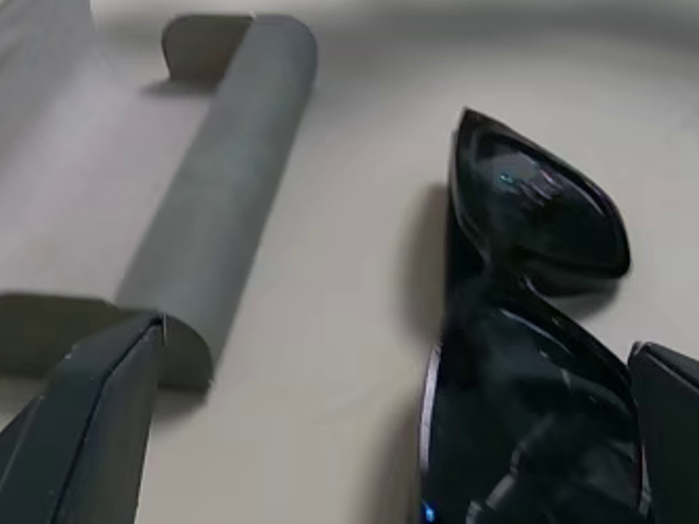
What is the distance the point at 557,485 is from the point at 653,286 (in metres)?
0.078

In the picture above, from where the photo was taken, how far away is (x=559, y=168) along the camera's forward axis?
0.772ft

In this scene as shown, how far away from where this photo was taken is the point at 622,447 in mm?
168

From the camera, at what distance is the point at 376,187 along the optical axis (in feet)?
0.841

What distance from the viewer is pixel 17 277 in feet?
0.762

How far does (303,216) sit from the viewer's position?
9.71 inches

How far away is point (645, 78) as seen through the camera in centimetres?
30.3

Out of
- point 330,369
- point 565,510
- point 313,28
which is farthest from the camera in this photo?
point 313,28

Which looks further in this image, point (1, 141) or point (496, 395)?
point (1, 141)

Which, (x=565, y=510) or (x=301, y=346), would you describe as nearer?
(x=565, y=510)

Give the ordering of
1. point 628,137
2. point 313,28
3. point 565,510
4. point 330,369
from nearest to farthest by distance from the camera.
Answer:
point 565,510 → point 330,369 → point 628,137 → point 313,28

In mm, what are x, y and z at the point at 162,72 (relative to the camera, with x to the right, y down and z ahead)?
(-74, -75, 326)

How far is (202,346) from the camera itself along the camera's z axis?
7.27 inches

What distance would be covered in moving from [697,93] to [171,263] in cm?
19.9

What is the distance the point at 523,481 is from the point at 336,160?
0.463ft

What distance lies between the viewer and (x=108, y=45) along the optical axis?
35.2 cm

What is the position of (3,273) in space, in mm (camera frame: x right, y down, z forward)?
(-100, 3, 235)

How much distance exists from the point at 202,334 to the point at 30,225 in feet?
0.324

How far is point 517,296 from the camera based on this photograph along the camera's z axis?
0.188 meters

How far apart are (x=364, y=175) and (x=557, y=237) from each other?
2.84 inches

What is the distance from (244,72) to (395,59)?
0.085 meters

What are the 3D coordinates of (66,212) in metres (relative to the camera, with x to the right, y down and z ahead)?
(-0.089, -0.016, 0.255)

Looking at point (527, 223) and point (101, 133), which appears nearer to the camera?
point (527, 223)
